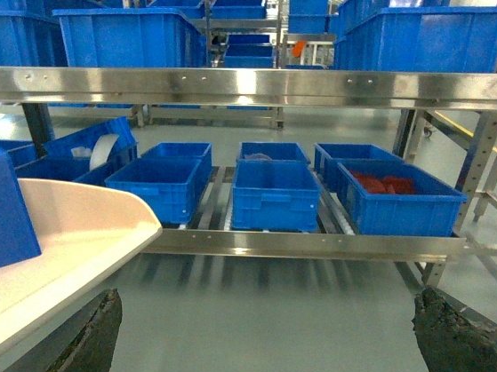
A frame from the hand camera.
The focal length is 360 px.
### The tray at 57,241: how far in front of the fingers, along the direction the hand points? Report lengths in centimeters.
16.8 centimeters

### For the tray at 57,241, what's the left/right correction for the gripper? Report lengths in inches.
6.2 inches left

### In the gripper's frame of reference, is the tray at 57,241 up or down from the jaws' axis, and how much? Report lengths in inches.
3.7 inches down

